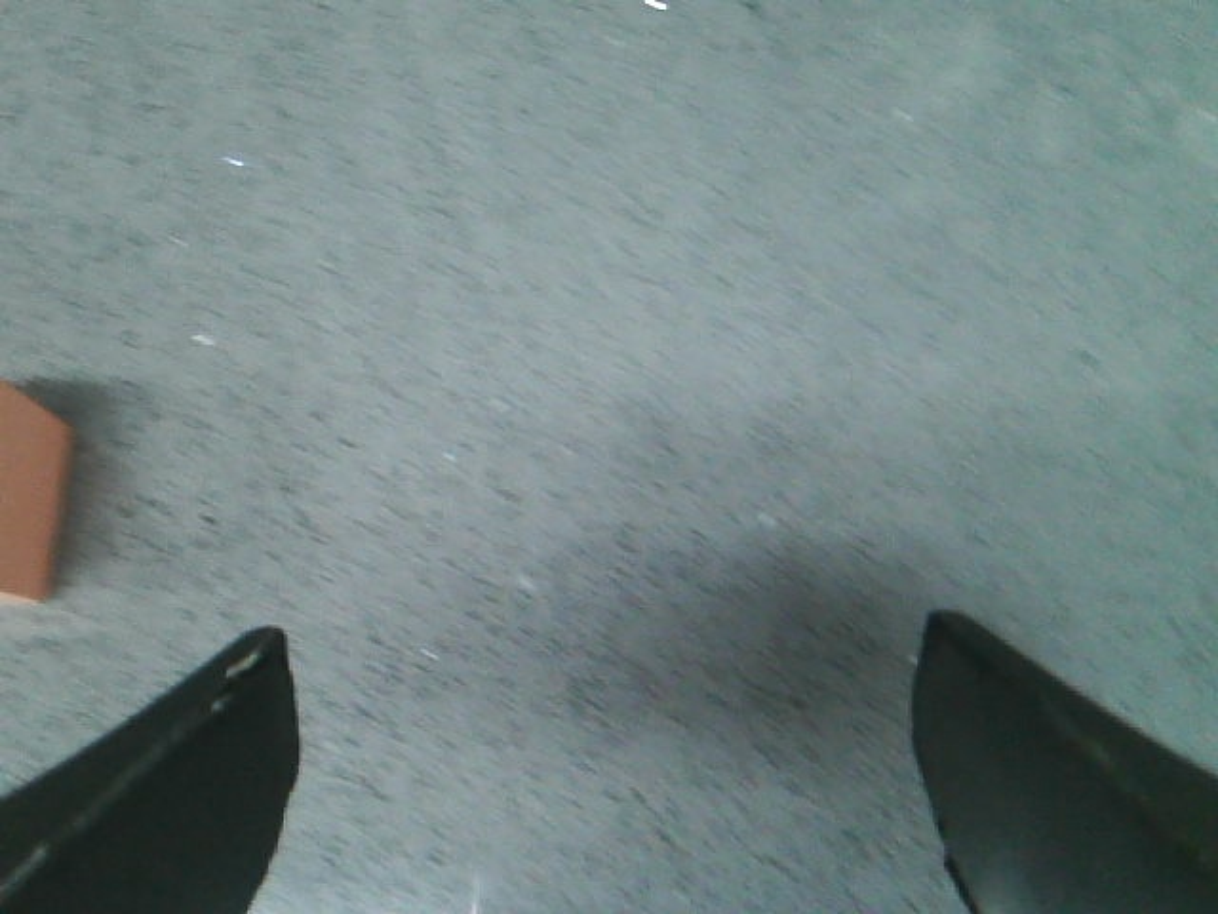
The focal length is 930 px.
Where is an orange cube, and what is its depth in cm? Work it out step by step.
Position in the image: (35, 438)
Opposite edges: (36, 402), (36, 600)
Apparent span = 600 - 402 = 198 px
True span ≈ 6.2 cm
Distance = focal length · true span / apparent span = 930 · 6.2 / 198 = 29.1 cm
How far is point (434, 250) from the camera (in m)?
0.351
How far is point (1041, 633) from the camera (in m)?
0.326
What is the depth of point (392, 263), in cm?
34.8
